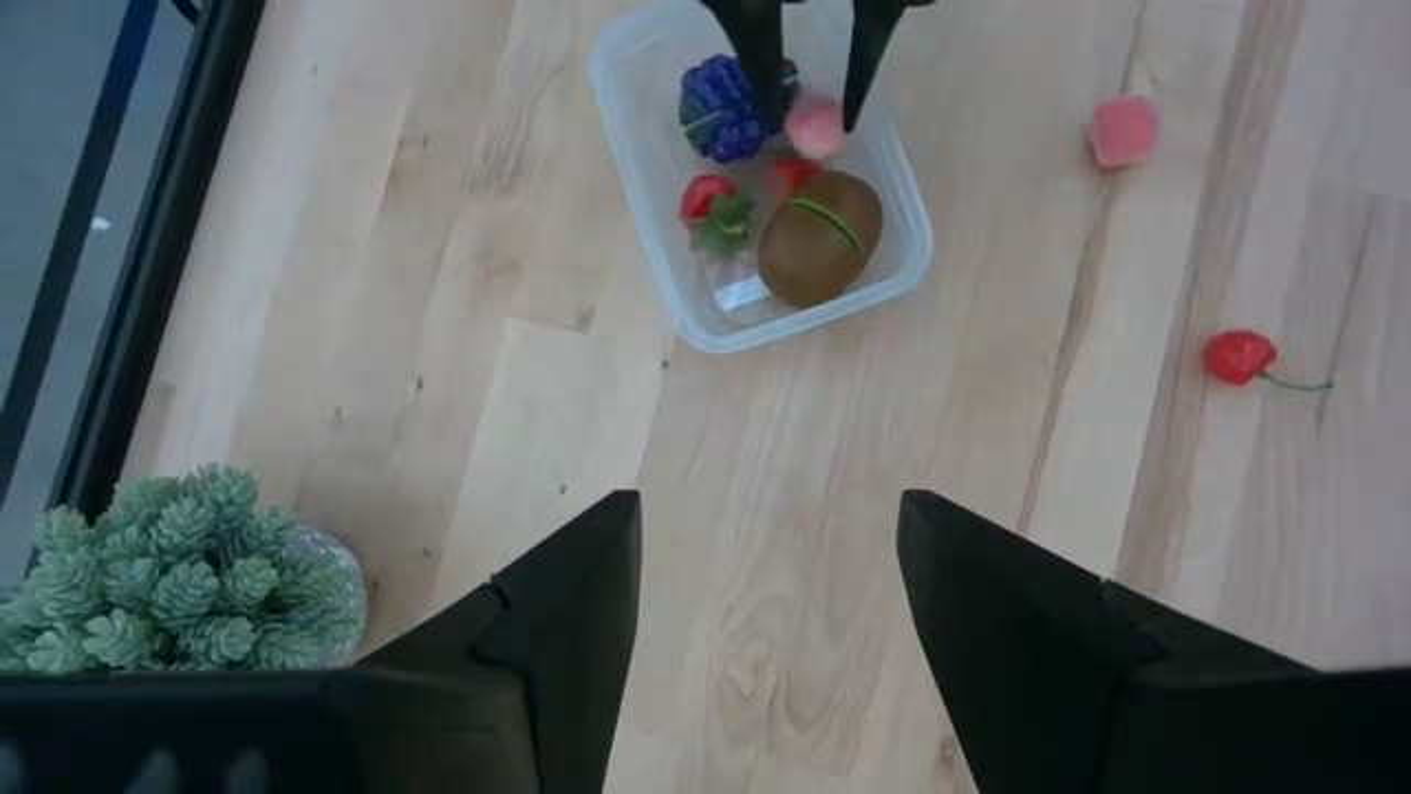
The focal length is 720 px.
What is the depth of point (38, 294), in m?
1.45
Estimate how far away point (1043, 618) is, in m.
0.07
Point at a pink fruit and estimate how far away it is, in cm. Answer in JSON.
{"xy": [816, 126], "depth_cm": 34.2}
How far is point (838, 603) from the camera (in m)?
0.35
